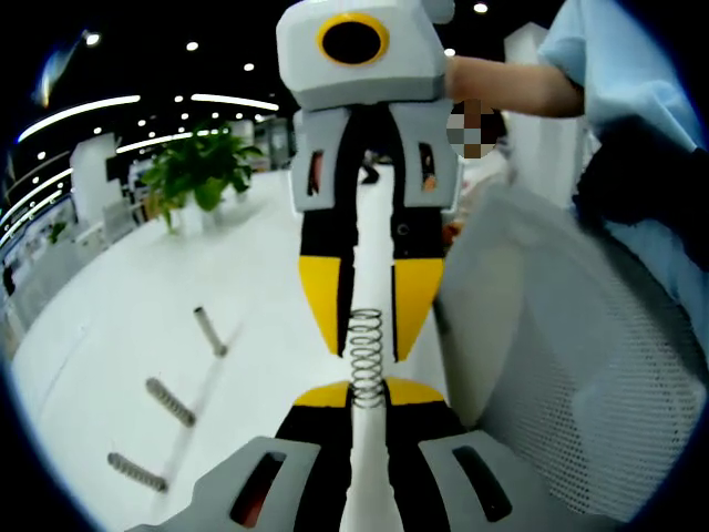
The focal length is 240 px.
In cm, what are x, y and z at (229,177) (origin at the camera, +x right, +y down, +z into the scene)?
(-35.6, -25.3, 52.9)

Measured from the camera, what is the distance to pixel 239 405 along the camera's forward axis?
15.7 centimetres

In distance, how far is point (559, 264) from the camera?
0.144m

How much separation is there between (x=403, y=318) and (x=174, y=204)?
0.657 metres

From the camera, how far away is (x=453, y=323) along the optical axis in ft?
0.780

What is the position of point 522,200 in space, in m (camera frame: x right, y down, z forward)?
(0.164, -0.073, 0.192)

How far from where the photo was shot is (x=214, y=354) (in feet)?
0.667

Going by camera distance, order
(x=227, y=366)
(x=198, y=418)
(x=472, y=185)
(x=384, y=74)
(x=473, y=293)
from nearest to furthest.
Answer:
(x=384, y=74), (x=198, y=418), (x=227, y=366), (x=473, y=293), (x=472, y=185)

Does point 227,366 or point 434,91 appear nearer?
point 434,91

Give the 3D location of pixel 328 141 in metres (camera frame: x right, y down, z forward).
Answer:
(-0.017, -0.065, 0.105)

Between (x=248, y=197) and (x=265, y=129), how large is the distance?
4705mm

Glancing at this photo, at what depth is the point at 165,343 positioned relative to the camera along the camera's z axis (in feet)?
0.674

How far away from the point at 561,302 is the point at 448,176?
141mm

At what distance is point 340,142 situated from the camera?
0.104m

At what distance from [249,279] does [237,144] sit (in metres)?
0.406

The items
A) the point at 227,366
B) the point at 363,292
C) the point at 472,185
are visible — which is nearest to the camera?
the point at 227,366

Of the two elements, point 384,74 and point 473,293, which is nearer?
point 384,74

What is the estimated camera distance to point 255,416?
151 mm

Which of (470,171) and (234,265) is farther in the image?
(470,171)

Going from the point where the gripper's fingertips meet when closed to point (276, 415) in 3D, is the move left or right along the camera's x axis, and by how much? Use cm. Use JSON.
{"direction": "left", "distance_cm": 7.1}

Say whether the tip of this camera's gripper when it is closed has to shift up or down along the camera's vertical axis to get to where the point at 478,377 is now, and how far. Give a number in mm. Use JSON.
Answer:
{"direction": "down", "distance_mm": 36}

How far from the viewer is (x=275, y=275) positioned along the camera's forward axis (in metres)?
0.336

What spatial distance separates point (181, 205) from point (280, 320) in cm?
49.8

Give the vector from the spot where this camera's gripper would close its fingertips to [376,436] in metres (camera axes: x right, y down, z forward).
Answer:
(0.007, 0.062, 0.026)

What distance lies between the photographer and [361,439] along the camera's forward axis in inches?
5.49

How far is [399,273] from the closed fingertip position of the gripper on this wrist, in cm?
6.2

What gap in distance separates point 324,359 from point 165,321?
0.784 ft
